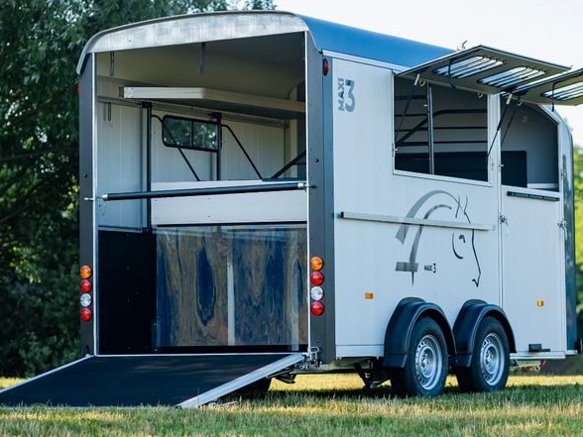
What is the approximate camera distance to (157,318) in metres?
11.4

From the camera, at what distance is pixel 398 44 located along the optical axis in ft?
35.8

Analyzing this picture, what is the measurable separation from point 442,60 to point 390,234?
149cm

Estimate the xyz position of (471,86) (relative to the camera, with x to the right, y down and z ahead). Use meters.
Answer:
(1.61, -1.18, 11.50)

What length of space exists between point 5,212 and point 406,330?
11.6 meters

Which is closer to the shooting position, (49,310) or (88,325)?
(88,325)

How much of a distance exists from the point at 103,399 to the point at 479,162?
4.44 meters

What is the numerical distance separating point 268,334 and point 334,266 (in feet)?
4.63

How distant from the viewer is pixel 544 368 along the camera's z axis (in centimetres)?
3521

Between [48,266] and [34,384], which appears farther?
[48,266]

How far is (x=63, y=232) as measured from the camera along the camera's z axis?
20.7 metres

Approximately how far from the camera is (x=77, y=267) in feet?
66.7

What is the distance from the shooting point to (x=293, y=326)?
429 inches

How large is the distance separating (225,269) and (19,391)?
2.19m

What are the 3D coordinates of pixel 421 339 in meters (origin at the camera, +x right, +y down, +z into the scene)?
(1.09, 1.01, 10.73)

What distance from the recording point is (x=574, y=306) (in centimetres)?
1326

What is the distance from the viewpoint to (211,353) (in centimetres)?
1116

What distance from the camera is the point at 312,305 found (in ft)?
32.3

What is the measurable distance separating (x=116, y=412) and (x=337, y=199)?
7.98 feet

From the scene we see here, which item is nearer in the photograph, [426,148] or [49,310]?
[426,148]

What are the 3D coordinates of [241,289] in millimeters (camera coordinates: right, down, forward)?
(-430, 613, 11103)
